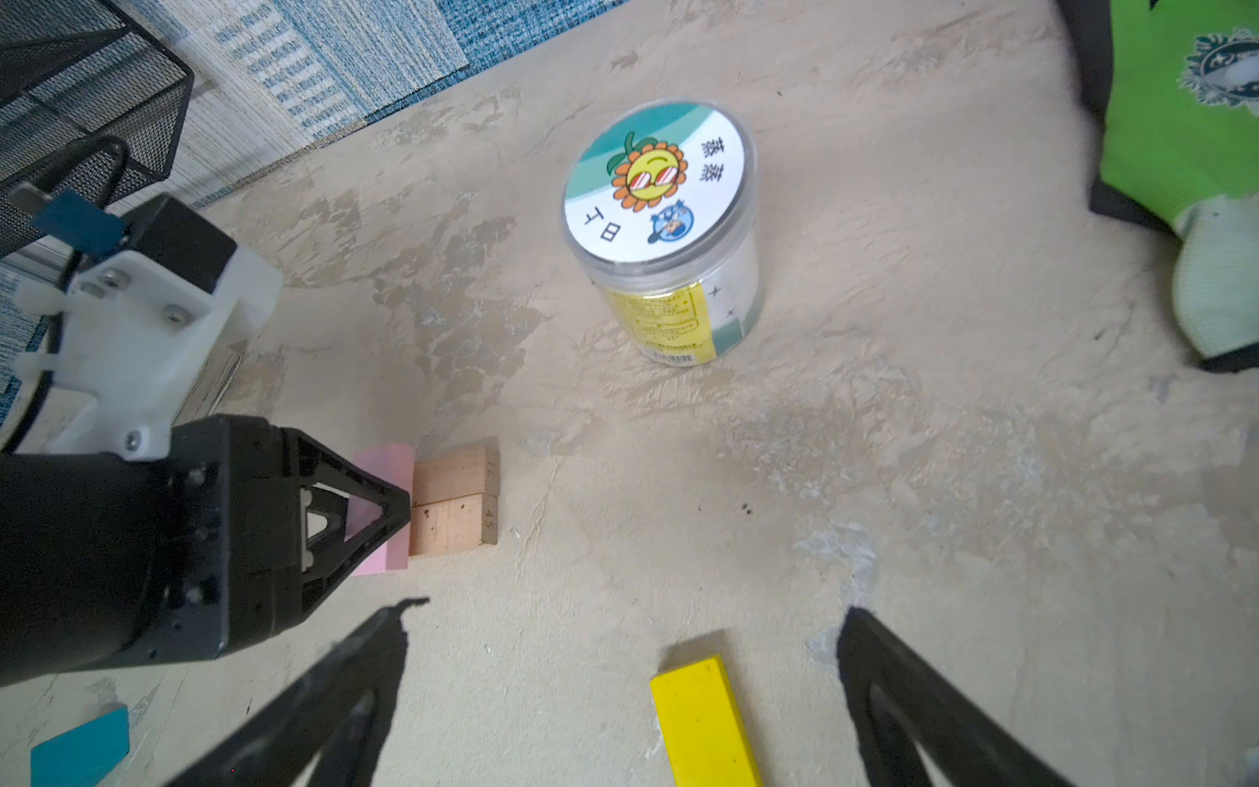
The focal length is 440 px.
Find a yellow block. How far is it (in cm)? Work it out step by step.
Pixel: (705, 725)
Opposite edges: (664, 743), (741, 720)
Size in pixels = sqrt((741 - 664)**2 + (743 - 720)**2) = 80 px
Physical size ~ 3.2 cm
Distance = focal length * physical size / size in pixels = 440 * 3.2 / 80 = 17.6 cm
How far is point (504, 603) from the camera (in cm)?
22.9
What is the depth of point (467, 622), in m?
0.23
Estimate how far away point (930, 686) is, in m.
0.07
